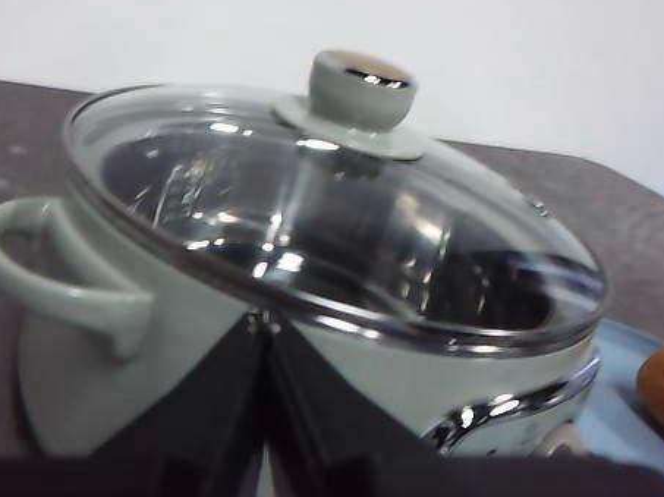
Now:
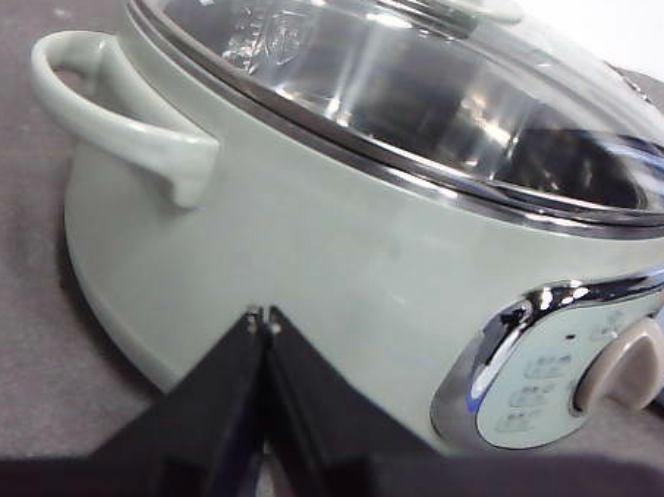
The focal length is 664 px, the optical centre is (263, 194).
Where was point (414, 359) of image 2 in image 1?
hidden
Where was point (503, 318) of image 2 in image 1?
[433, 435]
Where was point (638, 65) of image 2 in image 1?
[569, 149]
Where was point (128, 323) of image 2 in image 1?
hidden
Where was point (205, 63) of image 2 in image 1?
[137, 227]
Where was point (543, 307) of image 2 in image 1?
[464, 425]
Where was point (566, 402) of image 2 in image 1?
out of view
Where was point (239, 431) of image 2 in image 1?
on the gripper
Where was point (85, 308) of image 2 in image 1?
[42, 454]
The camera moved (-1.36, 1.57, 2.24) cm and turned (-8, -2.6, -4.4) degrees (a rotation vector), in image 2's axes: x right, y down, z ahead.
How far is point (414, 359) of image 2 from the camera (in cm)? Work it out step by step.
Match in image 1: hidden, so can't triangulate
Depth by eye ≈ 20.4 cm
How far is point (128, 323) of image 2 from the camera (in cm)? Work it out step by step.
Match in image 1: hidden, so can't triangulate
Depth by eye ≈ 24.0 cm
